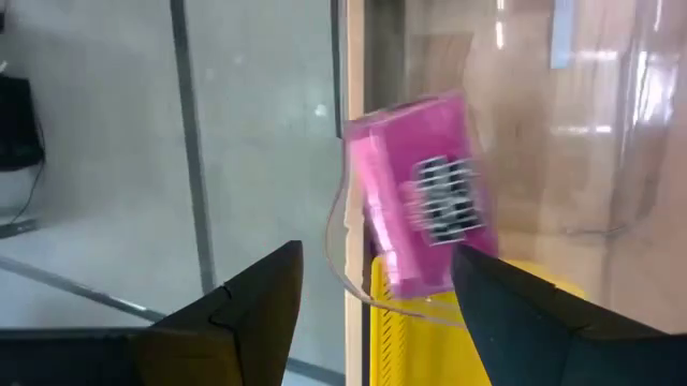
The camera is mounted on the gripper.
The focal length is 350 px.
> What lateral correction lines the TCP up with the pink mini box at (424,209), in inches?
Right: 0.7 in
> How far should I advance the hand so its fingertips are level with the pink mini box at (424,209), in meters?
Approx. 0.019 m
